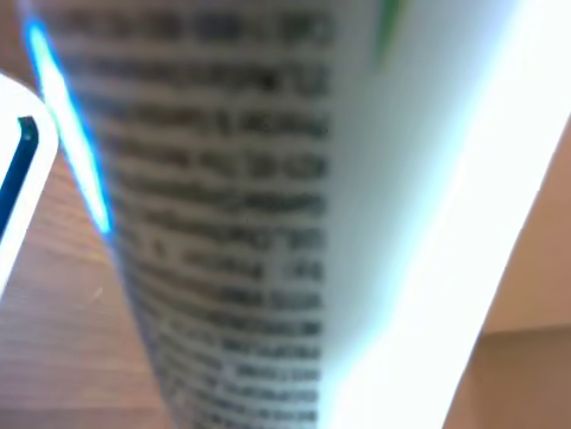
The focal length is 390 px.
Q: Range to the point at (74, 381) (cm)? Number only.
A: 22.0
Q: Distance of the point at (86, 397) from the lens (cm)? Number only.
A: 22.3
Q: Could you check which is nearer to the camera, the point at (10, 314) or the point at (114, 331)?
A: point at (10, 314)
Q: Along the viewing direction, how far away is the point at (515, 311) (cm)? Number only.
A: 56.1
